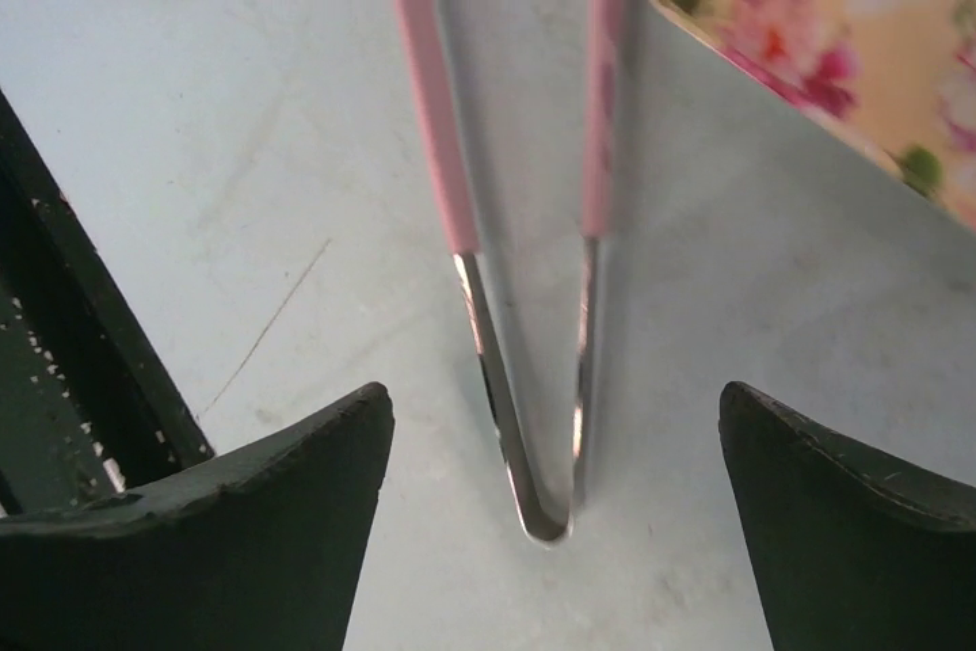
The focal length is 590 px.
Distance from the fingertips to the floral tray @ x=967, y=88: 0.134 m.
